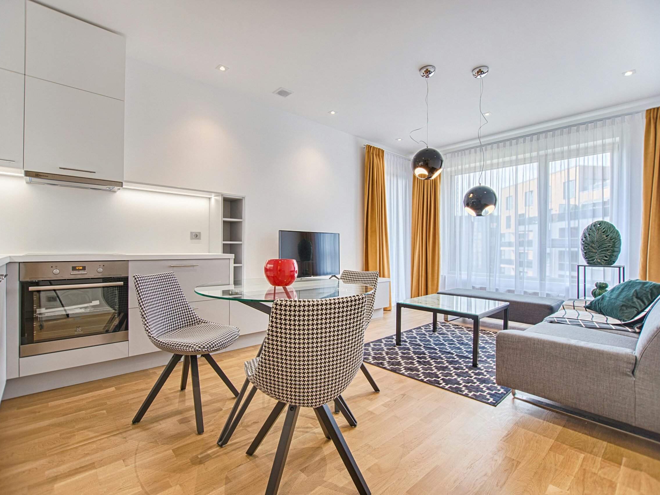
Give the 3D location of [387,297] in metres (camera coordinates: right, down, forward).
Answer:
(0.91, 0.78, 5.09)

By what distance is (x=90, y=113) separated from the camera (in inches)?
99.8

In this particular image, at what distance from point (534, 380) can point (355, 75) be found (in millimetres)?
3027

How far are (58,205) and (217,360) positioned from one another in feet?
6.36

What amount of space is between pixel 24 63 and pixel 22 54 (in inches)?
2.3

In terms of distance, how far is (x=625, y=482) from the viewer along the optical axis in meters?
1.47

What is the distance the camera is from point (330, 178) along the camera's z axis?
15.7ft

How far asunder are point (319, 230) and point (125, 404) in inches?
120

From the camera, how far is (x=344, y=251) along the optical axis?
502 cm

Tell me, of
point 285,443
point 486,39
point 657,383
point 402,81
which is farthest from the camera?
point 402,81

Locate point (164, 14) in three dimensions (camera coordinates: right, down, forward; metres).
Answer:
(-1.23, -1.74, 2.39)

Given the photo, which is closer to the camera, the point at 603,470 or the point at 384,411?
the point at 603,470

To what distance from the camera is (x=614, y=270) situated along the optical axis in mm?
4078

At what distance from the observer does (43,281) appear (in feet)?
7.45

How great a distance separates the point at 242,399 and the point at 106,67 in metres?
2.79

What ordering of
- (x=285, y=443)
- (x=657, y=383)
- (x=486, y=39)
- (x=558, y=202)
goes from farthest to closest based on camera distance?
(x=558, y=202) → (x=486, y=39) → (x=657, y=383) → (x=285, y=443)

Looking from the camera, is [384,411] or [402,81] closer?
[384,411]

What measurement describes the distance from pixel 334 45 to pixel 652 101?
3882 millimetres

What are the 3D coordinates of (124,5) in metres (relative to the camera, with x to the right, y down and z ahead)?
(-1.48, -1.74, 2.31)

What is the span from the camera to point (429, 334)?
3864 millimetres

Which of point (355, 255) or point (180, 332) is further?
point (355, 255)

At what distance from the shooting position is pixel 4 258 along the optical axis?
6.13ft

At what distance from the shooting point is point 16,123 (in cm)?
224
